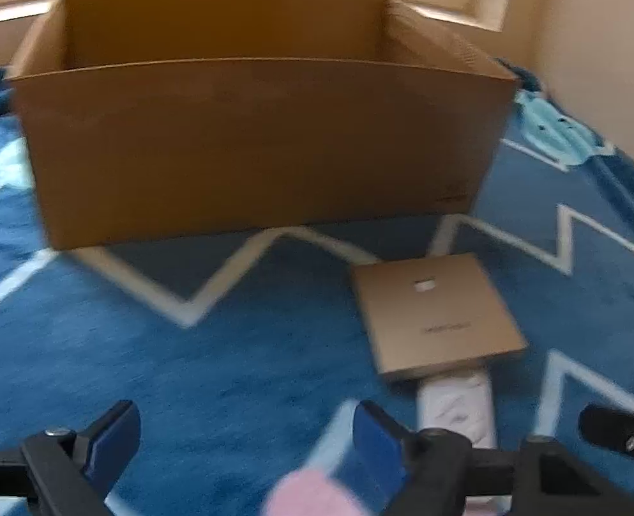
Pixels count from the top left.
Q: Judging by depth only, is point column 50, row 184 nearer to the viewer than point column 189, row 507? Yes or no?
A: No.
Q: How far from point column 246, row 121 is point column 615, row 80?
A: 59 cm.
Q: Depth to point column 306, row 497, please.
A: 20 cm.
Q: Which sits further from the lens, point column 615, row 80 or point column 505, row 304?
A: Point column 615, row 80.
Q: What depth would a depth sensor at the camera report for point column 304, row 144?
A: 29 cm.
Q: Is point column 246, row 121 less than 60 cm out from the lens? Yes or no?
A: Yes.
